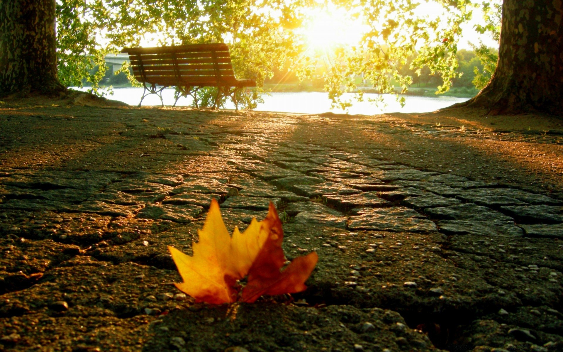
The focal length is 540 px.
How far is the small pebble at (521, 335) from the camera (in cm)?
49.6
